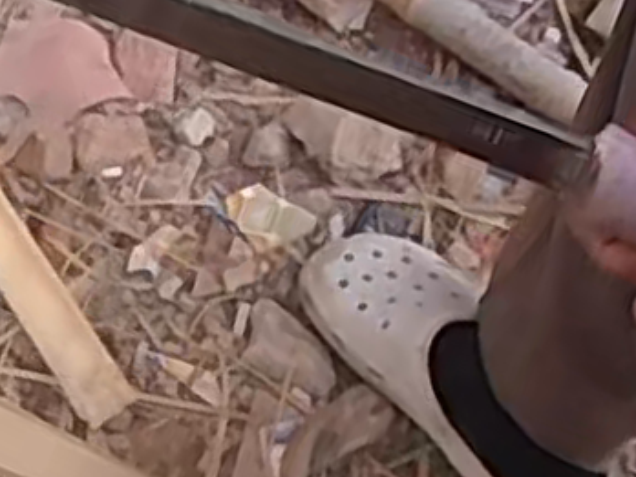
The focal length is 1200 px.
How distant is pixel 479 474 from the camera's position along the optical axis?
80.3 cm

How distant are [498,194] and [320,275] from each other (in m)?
0.159

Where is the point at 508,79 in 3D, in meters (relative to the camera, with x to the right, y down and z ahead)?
(0.145, -0.122, 0.918)

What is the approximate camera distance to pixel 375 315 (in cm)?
84.2

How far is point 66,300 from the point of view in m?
0.871

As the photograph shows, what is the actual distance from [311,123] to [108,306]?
21.0 centimetres

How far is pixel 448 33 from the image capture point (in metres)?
0.928

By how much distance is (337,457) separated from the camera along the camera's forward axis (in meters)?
0.833

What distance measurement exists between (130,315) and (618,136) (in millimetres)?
569

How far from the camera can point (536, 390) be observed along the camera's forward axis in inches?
29.63

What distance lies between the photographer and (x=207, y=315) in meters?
0.875

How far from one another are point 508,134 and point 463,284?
509mm

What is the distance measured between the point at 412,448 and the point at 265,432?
0.104m

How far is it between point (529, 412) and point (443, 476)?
4.94 inches

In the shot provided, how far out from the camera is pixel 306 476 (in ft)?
2.720

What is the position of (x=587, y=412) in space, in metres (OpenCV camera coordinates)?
(0.164, 0.105, 0.750)

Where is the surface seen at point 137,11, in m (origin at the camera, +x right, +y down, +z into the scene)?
(-0.056, -0.070, 0.366)

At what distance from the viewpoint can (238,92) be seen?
0.957m
